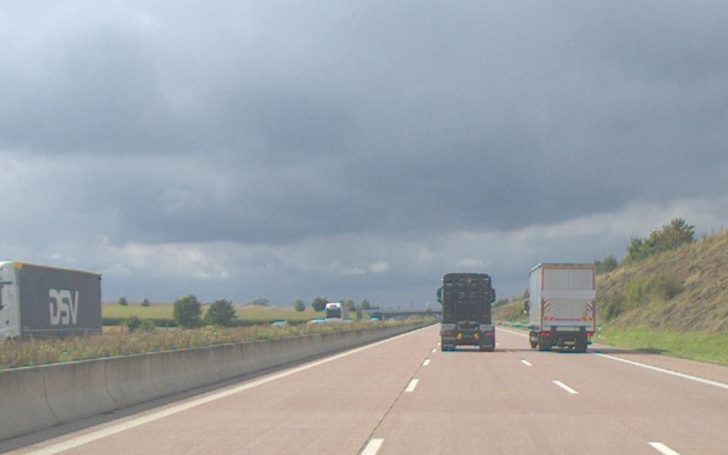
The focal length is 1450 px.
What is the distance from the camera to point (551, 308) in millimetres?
65297

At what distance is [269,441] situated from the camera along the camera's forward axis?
58.5ft

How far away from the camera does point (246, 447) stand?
17.0 meters

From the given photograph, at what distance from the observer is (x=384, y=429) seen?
63.8 ft

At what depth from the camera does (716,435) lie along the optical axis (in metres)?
18.3

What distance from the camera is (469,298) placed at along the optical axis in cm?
6997

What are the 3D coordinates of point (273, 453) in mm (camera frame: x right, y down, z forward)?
(-1012, 2420, 16259)

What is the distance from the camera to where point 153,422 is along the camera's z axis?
21.0 meters

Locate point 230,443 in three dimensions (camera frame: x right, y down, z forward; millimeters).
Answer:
(-1607, 2492, 17586)

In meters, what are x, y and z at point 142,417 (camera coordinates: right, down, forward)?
(-3.31, 2.73, 21.96)

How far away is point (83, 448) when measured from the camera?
55.9 ft

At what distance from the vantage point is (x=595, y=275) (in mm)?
64978

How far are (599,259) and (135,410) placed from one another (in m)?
43.9
